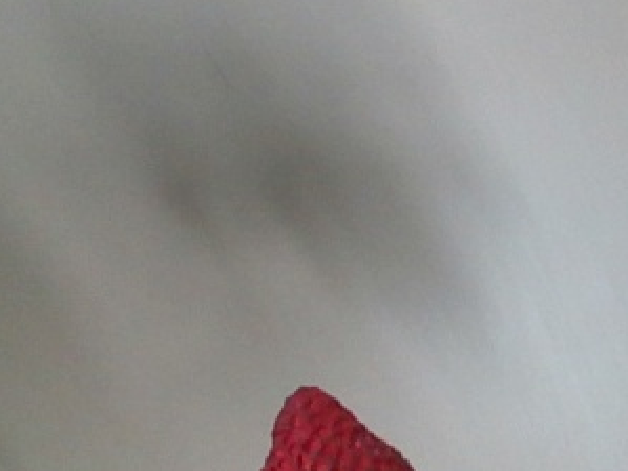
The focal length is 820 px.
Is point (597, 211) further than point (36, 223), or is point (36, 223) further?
point (36, 223)

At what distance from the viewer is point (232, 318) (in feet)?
1.050

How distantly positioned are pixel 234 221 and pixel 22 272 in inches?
3.35

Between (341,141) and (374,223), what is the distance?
1.32 inches

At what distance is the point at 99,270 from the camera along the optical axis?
32.4 cm

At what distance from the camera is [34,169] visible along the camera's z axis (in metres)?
0.323

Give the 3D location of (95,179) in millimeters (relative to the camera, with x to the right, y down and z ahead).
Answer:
(-83, -21, 321)

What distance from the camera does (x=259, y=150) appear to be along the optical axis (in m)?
0.313

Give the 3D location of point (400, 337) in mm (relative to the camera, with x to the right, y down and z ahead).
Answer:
(34, 39, 313)

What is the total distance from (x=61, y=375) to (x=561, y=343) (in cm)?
19.5

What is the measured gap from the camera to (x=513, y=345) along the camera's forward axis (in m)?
0.308

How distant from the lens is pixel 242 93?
312 mm

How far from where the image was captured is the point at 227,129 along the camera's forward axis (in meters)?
0.314

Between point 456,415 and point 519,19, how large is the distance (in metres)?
0.153

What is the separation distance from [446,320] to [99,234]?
138 mm

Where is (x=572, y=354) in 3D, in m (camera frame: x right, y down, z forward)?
(0.100, 0.046, 0.306)

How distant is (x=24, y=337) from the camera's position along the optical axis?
12.98 inches

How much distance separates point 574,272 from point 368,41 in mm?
118

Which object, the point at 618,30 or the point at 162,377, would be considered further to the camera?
the point at 162,377

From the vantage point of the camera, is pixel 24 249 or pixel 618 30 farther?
pixel 24 249

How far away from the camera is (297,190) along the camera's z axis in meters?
0.313
